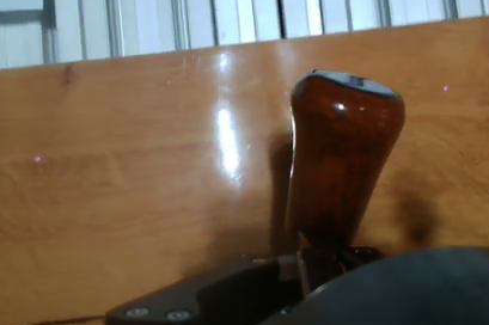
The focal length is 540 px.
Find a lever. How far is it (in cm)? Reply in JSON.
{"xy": [348, 115], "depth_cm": 17.3}
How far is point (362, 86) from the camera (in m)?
0.181
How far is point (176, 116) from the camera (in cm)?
36.2
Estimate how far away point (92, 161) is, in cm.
35.9
